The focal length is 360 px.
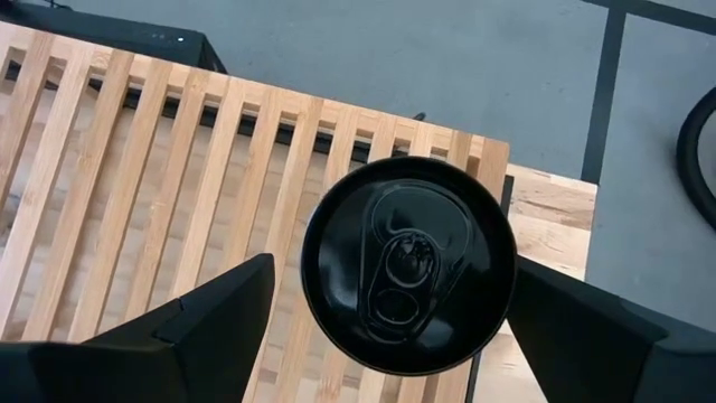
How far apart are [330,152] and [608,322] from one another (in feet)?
0.68

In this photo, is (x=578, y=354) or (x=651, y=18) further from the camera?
(x=651, y=18)

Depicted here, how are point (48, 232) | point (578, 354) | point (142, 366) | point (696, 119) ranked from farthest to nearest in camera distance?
point (696, 119) > point (48, 232) > point (578, 354) > point (142, 366)

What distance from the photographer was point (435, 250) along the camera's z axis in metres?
0.10

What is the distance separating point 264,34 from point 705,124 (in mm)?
1782

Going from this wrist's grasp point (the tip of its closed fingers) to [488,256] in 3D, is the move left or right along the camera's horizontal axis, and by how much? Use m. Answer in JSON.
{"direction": "right", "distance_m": 0.027}

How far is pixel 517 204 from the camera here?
436 mm

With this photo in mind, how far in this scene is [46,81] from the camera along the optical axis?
0.25 metres

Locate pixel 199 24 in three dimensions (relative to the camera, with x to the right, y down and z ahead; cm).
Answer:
(-57.8, -66.9, 133.0)

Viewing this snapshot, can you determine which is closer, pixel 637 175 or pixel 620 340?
pixel 620 340

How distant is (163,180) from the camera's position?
243 millimetres

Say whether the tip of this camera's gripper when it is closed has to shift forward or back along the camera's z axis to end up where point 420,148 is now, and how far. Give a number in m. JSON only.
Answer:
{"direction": "forward", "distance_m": 0.149}

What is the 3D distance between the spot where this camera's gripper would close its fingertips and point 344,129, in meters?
0.16

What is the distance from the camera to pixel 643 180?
1.42m

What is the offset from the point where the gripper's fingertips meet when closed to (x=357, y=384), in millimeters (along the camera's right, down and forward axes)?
(-9, 101, 130)

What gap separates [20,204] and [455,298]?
283 millimetres

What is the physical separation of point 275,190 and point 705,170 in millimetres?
1880

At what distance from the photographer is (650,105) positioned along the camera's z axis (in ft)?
4.76

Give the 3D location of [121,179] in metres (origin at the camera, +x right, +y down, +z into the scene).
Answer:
(-0.157, -0.017, 0.241)

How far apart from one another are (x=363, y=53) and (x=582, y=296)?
142.3 centimetres

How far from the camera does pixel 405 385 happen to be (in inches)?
9.50

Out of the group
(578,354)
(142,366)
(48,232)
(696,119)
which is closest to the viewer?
(142,366)

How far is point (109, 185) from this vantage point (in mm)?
245

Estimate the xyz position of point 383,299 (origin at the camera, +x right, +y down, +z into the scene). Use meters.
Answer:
(0.008, 0.026, 0.099)

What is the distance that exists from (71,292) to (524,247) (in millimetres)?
435

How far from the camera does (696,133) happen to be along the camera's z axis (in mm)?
1376

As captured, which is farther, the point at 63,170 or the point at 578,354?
the point at 63,170
